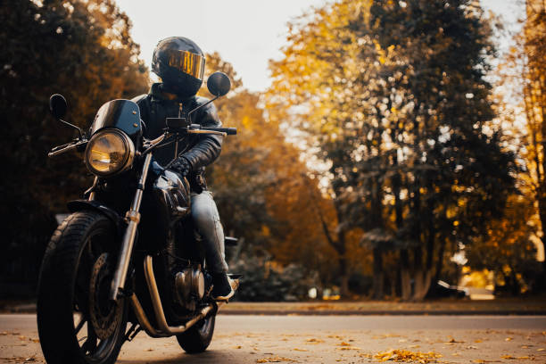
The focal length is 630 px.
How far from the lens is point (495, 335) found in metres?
8.30

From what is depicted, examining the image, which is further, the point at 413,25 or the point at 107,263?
the point at 413,25

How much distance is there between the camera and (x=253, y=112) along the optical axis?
34.8 metres

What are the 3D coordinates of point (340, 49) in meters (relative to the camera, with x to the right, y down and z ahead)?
(2.16, -4.25, 20.27)

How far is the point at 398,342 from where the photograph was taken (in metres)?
7.38

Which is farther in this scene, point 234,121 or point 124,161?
point 234,121

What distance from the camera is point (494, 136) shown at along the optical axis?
62.3ft

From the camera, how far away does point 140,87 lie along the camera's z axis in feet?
72.9

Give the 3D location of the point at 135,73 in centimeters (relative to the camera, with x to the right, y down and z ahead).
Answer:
(-486, -382, 2223)

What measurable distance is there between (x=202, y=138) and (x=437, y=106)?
14800mm

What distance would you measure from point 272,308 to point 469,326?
6.24m

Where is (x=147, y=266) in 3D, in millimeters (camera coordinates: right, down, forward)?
(-803, 540, 4043)

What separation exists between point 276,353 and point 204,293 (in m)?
1.34

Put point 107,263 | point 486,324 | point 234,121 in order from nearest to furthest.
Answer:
point 107,263, point 486,324, point 234,121

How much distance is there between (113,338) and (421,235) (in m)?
17.8

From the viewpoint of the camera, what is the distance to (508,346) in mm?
6836

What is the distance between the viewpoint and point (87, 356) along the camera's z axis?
11.9 ft

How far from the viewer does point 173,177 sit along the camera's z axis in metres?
4.45

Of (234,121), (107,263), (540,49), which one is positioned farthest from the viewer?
(234,121)

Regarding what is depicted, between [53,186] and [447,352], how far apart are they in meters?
15.3

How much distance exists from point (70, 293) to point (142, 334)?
225 inches

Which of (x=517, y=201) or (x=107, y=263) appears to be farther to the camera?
(x=517, y=201)

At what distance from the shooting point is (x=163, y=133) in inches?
197
